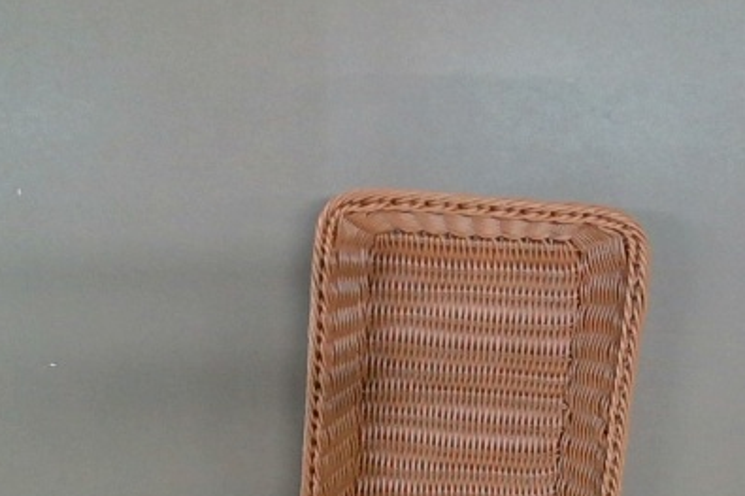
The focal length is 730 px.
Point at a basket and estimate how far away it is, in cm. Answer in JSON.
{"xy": [474, 321], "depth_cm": 59.8}
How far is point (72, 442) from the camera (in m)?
0.622
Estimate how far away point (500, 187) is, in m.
0.588
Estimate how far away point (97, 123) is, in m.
0.583
